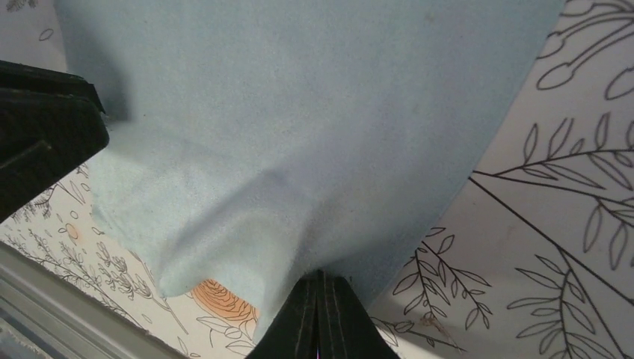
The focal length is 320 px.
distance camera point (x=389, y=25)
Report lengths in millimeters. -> It's about 64 millimeters away.
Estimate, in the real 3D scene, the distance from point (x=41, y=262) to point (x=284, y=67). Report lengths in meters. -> Around 0.217 meters, point to point.
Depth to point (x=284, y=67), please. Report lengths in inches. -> Looks like 3.0 inches.
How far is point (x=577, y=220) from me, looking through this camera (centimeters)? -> That's 6.1 centimeters.
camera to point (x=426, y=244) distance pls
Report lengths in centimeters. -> Approximately 7.7 centimeters.
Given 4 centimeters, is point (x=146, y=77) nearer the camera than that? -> no
